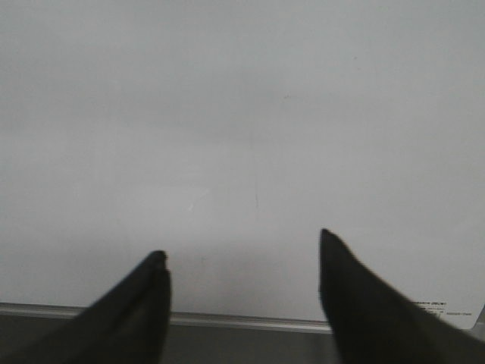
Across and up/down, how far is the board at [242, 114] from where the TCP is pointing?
left: 0.002 m; up: 0.012 m

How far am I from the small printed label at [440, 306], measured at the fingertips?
0.349 m

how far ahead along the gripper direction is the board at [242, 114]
0.190 m

